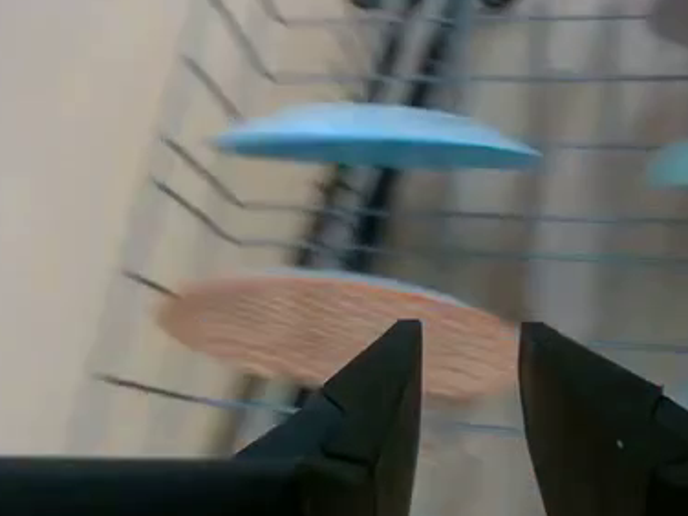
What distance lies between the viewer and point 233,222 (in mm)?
569

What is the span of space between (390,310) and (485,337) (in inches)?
2.04

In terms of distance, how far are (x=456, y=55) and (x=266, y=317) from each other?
35.9 cm

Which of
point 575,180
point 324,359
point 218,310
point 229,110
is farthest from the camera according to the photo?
point 229,110

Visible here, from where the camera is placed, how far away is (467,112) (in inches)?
21.20

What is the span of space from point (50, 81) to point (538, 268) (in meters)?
0.572

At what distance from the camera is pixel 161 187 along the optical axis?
59.3cm

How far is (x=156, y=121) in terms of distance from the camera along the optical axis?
637mm

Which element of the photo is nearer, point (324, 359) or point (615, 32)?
point (324, 359)

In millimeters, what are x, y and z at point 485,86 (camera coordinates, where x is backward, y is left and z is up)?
(-539, -133, 160)

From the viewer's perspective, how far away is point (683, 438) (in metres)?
0.061

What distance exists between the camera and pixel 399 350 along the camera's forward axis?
90mm

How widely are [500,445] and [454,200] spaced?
8.21 inches

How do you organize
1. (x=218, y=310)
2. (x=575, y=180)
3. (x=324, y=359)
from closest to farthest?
(x=218, y=310) < (x=324, y=359) < (x=575, y=180)

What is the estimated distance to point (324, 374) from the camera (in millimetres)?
395

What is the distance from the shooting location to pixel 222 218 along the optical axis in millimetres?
573

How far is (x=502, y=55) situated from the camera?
1.770ft

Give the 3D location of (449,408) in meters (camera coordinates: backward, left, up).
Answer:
(-0.458, -0.083, -0.118)

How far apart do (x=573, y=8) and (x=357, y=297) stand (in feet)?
1.390

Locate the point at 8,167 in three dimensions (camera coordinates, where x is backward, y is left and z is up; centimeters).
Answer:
(-66.8, 35.1, 9.6)

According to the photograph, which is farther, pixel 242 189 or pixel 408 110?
pixel 242 189

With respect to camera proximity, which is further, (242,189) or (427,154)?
(242,189)

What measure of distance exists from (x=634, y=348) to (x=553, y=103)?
0.751 feet
